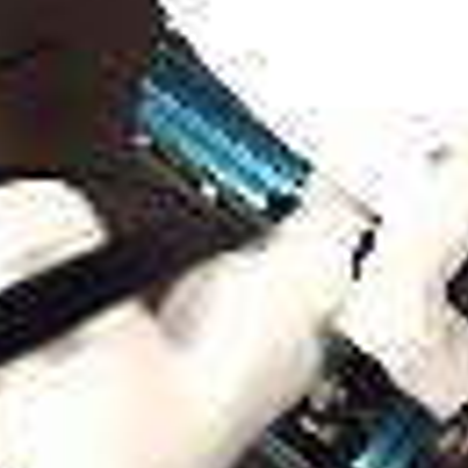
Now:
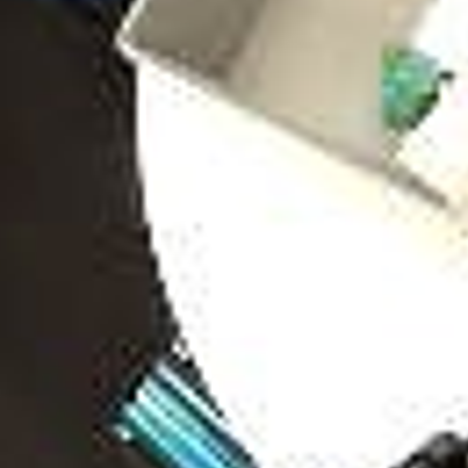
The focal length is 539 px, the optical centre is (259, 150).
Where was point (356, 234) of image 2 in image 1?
out of view
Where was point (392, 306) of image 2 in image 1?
out of view
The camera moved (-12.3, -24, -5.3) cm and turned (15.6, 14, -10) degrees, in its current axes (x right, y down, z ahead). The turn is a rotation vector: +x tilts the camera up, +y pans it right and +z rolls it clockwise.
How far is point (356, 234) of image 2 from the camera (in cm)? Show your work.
In image 1: out of view, so can't triangulate
Depth by eye ≈ 46.2 cm
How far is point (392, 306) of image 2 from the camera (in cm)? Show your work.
In image 1: out of view, so can't triangulate
Depth by eye ≈ 44.0 cm
